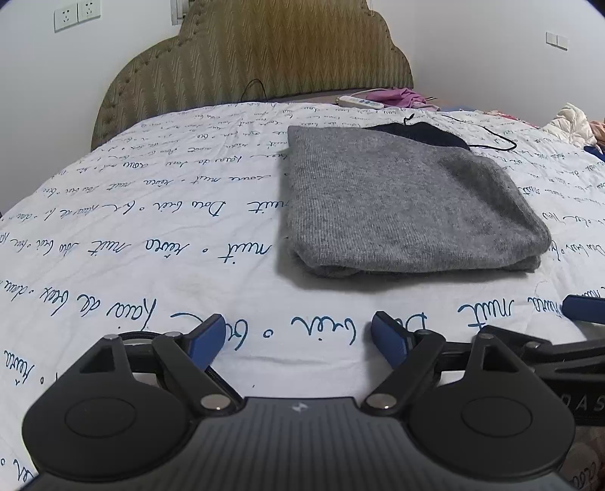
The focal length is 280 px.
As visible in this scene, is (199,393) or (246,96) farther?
(246,96)

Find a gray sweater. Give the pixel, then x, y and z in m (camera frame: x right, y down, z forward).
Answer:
[397, 204], at (0.073, -0.035, 0.200)

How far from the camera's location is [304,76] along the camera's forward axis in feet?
3.86

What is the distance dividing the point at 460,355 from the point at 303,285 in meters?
0.10

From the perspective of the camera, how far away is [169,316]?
0.15m

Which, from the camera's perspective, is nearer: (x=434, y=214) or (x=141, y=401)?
(x=141, y=401)

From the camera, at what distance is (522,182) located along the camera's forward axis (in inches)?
12.05

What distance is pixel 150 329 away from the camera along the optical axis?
14.3 centimetres

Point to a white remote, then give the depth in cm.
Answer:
(359, 101), 91.8 cm

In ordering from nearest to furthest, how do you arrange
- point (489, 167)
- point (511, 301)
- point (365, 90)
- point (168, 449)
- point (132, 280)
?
1. point (168, 449)
2. point (511, 301)
3. point (132, 280)
4. point (489, 167)
5. point (365, 90)

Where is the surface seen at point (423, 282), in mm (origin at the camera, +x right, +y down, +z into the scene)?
(79, 20, 166)

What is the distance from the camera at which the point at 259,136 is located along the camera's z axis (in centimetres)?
44.8

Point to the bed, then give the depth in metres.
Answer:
(151, 196), 0.277 metres

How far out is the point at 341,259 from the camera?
15.5 cm

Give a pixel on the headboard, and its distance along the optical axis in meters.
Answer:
[257, 56], 0.971 meters

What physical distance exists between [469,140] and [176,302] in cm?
58.1

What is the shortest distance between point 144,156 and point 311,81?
1114 mm

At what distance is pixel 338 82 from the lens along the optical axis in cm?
134.1

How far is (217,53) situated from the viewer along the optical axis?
857 millimetres

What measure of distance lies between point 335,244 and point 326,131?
0.641 ft

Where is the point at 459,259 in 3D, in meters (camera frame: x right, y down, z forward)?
(0.102, 0.005, 0.160)
